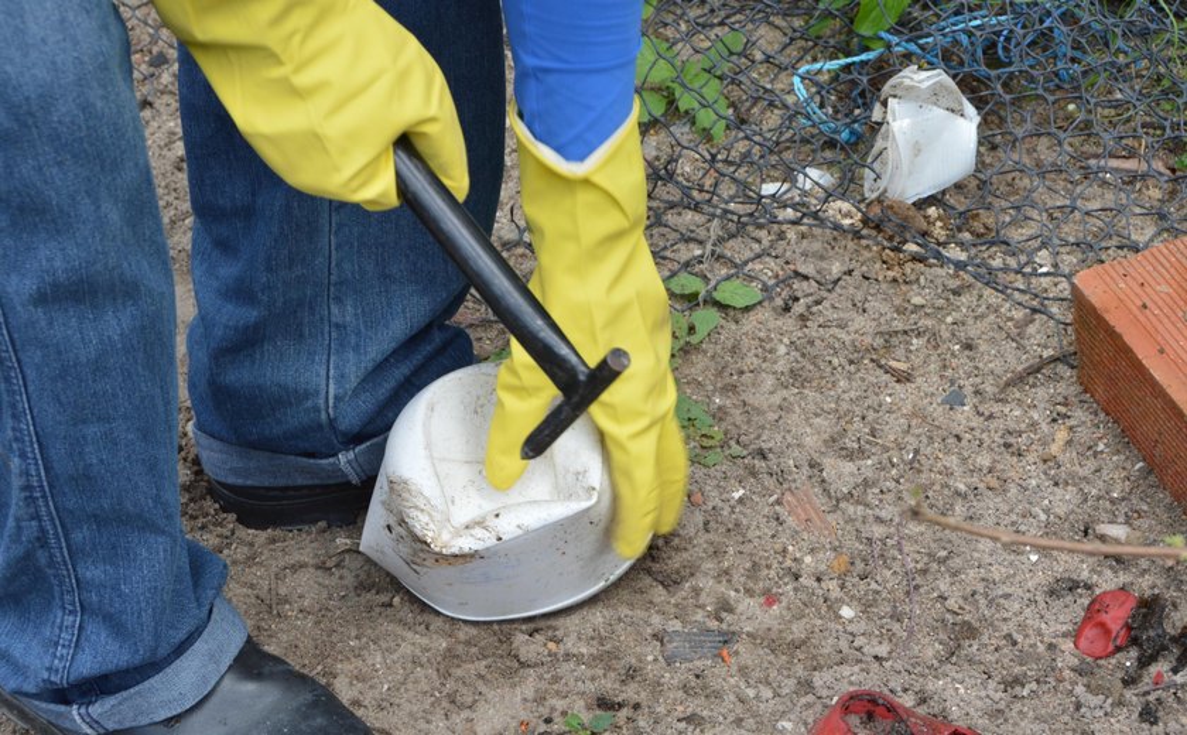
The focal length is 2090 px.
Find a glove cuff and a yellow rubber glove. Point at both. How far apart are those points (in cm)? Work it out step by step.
Glove cuff: pixel (561, 160), depth: about 134.8 cm
Yellow rubber glove: pixel (597, 322), depth: about 139.8 cm
Difference in the image plane: about 10.6 cm
Depth difference = 139.8 - 134.8 = 5.0 cm
Straight-line distance = sqrt(difference in the image plane^2 + depth difference^2) = sqrt(10.6^2 + 5.0^2) = 11.7 cm
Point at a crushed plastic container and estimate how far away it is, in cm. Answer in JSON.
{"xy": [485, 520], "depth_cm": 142.9}
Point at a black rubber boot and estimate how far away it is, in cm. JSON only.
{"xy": [293, 503], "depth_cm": 157.2}
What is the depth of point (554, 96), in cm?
132.8
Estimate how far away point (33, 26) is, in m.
1.140
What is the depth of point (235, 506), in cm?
158.4
